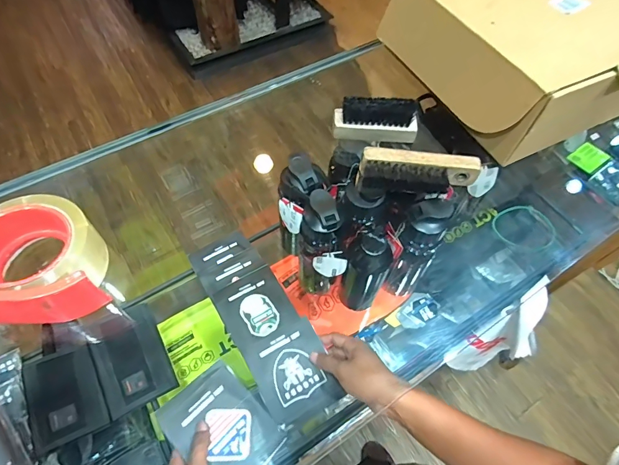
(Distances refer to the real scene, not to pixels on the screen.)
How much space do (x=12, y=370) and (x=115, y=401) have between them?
169mm

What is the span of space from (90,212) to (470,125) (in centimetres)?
177.2

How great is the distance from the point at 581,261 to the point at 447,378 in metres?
0.671

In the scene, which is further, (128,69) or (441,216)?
(128,69)

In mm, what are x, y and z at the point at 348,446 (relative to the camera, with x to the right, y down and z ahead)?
(134, 724, 1319)

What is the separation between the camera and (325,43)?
2382 mm

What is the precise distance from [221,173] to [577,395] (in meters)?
1.702

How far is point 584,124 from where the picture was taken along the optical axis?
0.471m

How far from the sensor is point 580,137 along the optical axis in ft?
3.085

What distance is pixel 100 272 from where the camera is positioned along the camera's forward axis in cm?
36.5

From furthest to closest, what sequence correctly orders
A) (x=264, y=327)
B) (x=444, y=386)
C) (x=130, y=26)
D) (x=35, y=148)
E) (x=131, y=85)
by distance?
(x=130, y=26) → (x=131, y=85) → (x=35, y=148) → (x=444, y=386) → (x=264, y=327)

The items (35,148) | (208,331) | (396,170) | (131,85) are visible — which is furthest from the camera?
(131,85)

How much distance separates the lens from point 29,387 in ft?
1.790

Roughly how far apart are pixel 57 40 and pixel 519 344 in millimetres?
2822

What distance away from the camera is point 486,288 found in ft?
3.695

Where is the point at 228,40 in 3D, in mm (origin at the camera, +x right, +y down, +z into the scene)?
(-467, -1104, 2239)

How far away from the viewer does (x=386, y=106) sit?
432 millimetres

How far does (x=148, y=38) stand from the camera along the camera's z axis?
235.2 cm

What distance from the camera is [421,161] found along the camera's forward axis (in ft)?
1.362

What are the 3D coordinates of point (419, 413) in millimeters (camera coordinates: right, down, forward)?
(132, 218, 469)

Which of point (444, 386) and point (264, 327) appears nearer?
point (264, 327)

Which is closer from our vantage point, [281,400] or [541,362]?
[281,400]

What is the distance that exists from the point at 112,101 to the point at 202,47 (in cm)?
58.6
